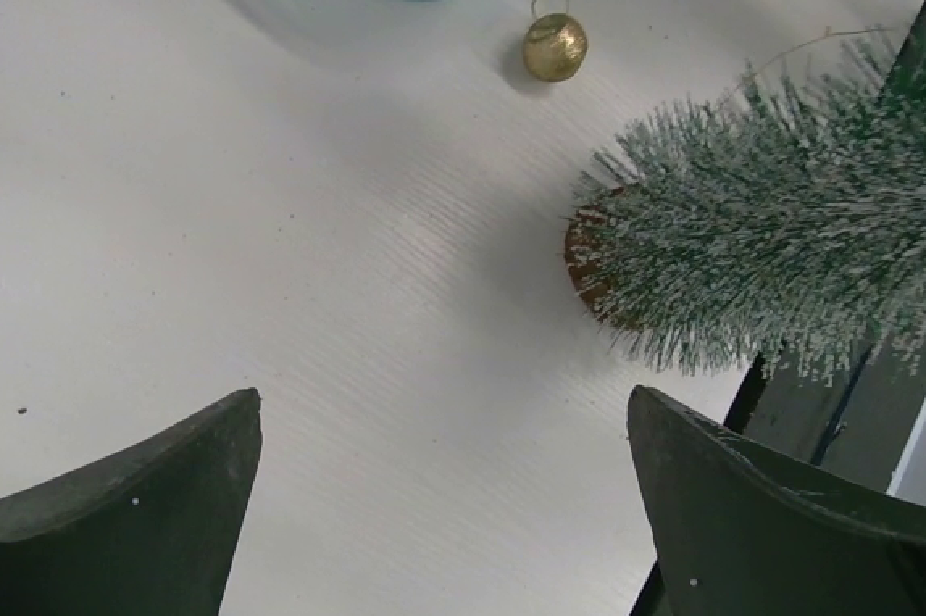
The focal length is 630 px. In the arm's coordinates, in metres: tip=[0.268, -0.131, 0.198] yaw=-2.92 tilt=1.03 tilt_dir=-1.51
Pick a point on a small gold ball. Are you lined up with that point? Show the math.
Small gold ball: pixel (554, 41)
Spot straight below the gripper: (352, 407)
Offset right in the picture ≈ 0.107 m
Offset up in the picture ≈ 0.205 m
Picture right, in the arm's axes = (cos(yaw), sin(yaw)) = (cos(-2.92), sin(-2.92)) = (-0.976, -0.220)
Picture up, in the arm's axes = (-sin(yaw), cos(yaw)) = (0.220, -0.976)
Move = offset right × picture right + offset up × picture up = 0.107 × (-0.976, -0.220) + 0.205 × (0.220, -0.976) = (-0.059, -0.224) m
New position = tip + move = (0.268, -0.131) + (-0.059, -0.224) = (0.209, -0.355) m
Distance to move = √((-0.059)² + (-0.224)²) = 0.232 m
Lined up (within 0.02 m)? 0.232 ≥ 0.02, so no
